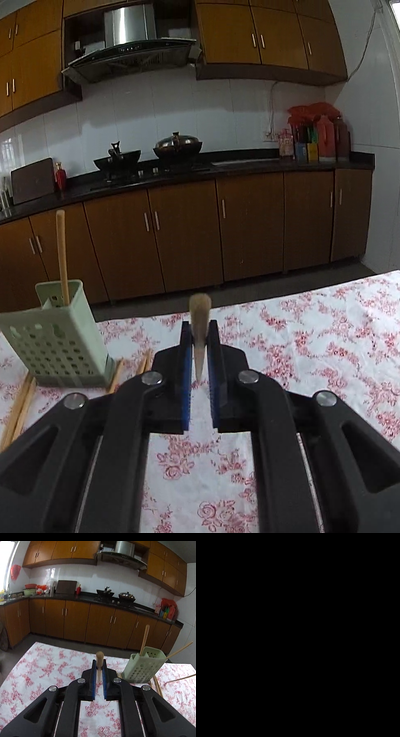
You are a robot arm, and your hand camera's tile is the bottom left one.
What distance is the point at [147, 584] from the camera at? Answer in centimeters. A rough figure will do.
About 153 cm from the camera.
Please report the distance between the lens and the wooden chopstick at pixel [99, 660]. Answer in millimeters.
Somewhere near 113 mm.
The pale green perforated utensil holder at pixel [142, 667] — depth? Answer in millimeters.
272 mm, roughly.
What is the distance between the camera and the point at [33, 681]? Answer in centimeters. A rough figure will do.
23 cm.
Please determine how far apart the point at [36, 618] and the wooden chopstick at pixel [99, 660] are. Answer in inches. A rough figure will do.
Close to 67 in.
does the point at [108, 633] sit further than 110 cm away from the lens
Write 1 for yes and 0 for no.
1
